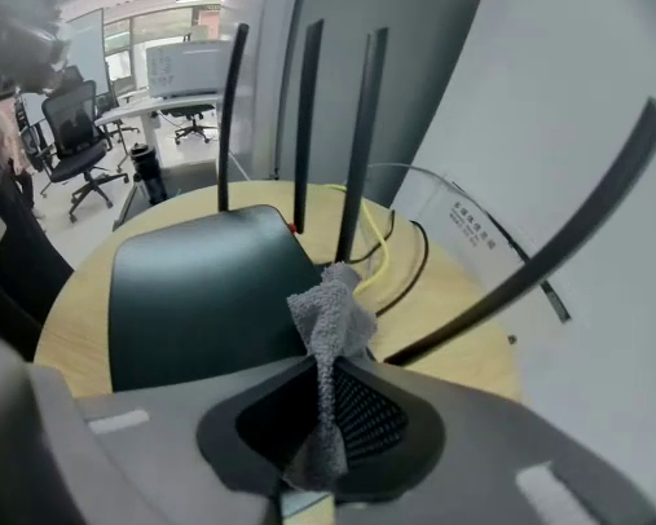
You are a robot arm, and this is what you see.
upright antennas position in the image: (307, 115)
grey cloth visible: yes
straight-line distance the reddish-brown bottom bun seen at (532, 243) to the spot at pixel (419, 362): reddish-brown bottom bun not found
